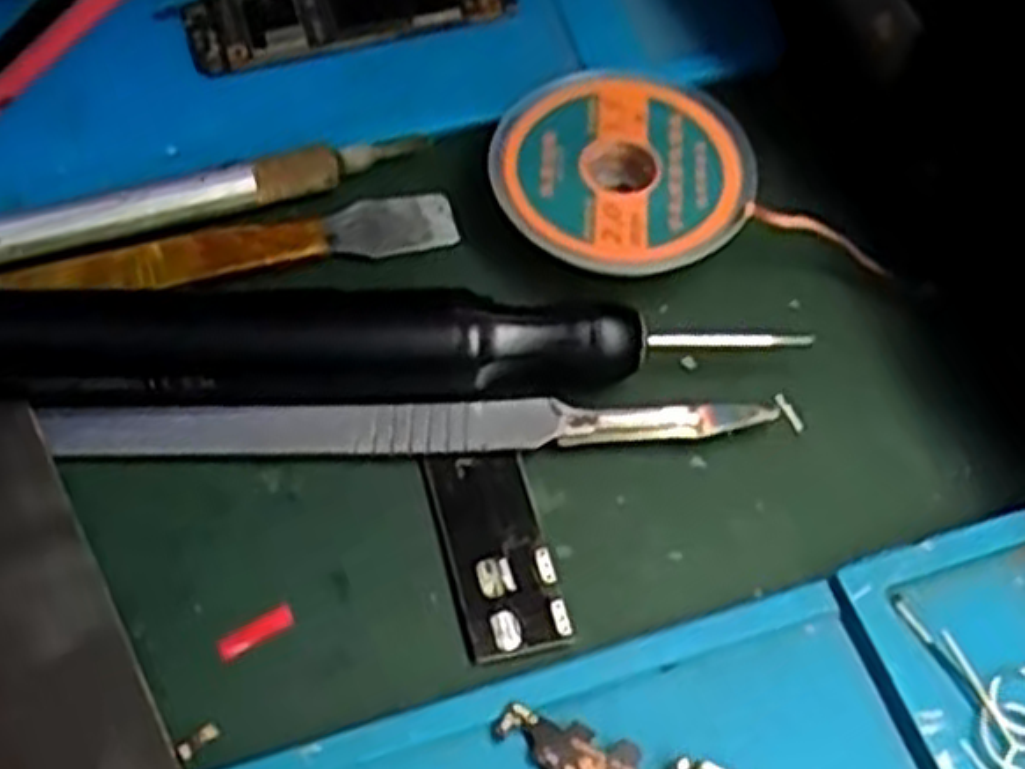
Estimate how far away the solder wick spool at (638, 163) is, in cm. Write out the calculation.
Edge pixels: (487, 175), (757, 175)
Actual size ≈ 4.8 cm
Size in pixels = 757 - 487 = 270 px
Focal length ≈ 1200 px
Distance from the camera = focal length × actual size / size in pixels = 1200 × 4.8 / 270 = 21.3 cm
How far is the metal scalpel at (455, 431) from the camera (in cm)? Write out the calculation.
Edge pixels: (42, 435), (761, 426)
Actual size ≈ 11.9 cm
Size in pixels = √((761 - 42)² + (435 - 426)²) = 719 px
Distance from the camera = focal length × actual size / size in pixels = 1200 × 11.9 / 719 = 19.9 cm
